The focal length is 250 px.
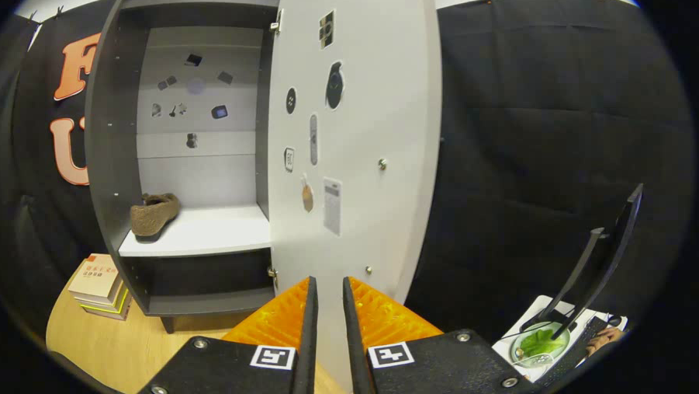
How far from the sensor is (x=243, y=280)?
57.3cm

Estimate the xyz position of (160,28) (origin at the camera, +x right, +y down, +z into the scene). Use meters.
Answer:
(-0.511, -0.519, 0.392)

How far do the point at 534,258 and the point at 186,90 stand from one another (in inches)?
48.93

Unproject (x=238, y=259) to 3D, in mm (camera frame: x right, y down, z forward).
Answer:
(-314, 213, 667)

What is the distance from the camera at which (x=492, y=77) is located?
720 mm

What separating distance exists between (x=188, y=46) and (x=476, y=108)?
0.980 metres

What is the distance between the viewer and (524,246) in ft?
2.395

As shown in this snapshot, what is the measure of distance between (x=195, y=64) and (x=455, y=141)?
93.6 cm

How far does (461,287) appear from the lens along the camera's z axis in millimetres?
942

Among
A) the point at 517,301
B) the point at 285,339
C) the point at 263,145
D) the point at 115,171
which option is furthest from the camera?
the point at 517,301

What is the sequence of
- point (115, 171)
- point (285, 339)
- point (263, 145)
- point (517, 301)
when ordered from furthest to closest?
point (517, 301)
point (263, 145)
point (115, 171)
point (285, 339)

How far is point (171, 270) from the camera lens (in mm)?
542

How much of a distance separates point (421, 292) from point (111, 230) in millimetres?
1200

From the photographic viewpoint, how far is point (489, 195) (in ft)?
2.717

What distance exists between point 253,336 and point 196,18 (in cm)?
73.3

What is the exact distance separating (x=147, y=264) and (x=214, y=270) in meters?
0.191

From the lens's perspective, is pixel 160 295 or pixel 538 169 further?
pixel 538 169

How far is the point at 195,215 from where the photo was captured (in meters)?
0.550

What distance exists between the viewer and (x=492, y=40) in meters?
0.662

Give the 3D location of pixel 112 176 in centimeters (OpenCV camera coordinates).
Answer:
(-44.5, -3.0, 32.5)

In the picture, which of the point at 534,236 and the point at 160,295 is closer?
the point at 160,295

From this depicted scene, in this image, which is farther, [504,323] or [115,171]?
[504,323]

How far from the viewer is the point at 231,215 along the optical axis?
0.576 metres
